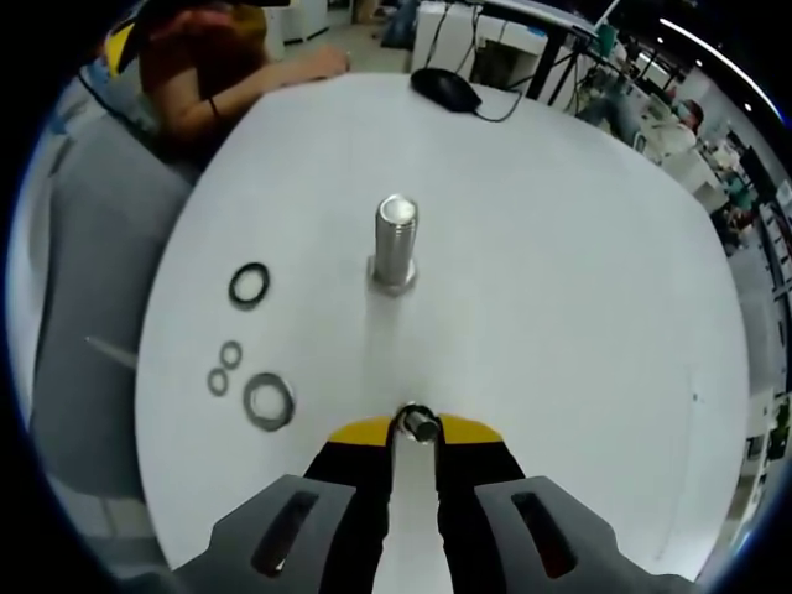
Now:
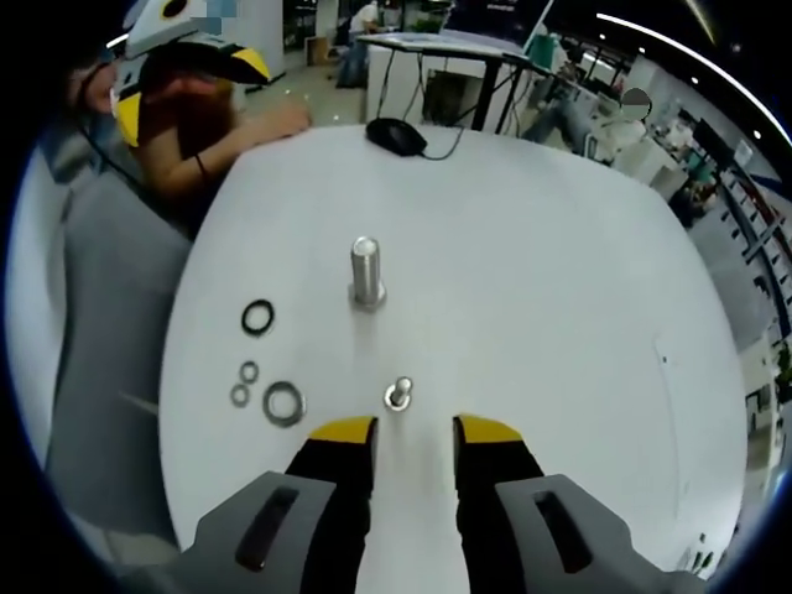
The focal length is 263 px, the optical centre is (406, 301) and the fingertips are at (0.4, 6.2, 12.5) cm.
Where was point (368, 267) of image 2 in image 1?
[398, 239]
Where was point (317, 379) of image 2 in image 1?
[313, 373]
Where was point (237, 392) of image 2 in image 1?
[216, 378]
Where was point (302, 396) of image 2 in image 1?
[291, 394]
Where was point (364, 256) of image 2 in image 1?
[395, 224]
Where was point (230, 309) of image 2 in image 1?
[219, 272]
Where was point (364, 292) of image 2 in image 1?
[388, 269]
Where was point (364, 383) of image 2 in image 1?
[375, 384]
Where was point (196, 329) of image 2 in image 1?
[180, 293]
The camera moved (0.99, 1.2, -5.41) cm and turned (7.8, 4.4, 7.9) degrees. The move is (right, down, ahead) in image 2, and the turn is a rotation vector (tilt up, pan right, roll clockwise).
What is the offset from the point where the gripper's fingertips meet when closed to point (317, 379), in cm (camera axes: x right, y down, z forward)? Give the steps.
Match in image 1: (313, 373)
Lens distortion: small
Corrected for the turn = (313, 373) rotated by (-7.8, -4.4, -7.9) degrees = (298, 431)
Disparity in y = 431 - 379 = 52 px
Pixels from centre = 431 - 301 = 130 px
Depth = (focal length · move down - pixels from centre · move ahead) / disparity = (263 · 1.2 - 130 · (-5.41)) / 52 = (315.6 - (-703.3)) / 52 = 1018.9 / 52 = 19.6 cm
Right of the camera ≈ -7.1 cm
Down from the camera ≈ 6.2 cm
Offset = (right, down, depth) - fingertips = (-7.1, 6.2, 19.6) - (0.4, 6.2, 12.5) = (-7.5, 0.0, 7.1) cm
Would the fingertips close on that exact spot? no
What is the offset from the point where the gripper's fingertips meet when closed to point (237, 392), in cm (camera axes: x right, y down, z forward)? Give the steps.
Match in image 1: (216, 378)
Lens distortion: too large to triangulate
Estimated depth ≈ 17.3 cm
Right of the camera ≈ -13.7 cm
Down from the camera ≈ 7.4 cm
Offset = (right, down, depth) - fingertips = (-13.7, 7.4, 17.3) - (0.4, 6.2, 12.5) = (-14.1, 1.2, 4.8) cm
Would the fingertips close on that exact spot? no
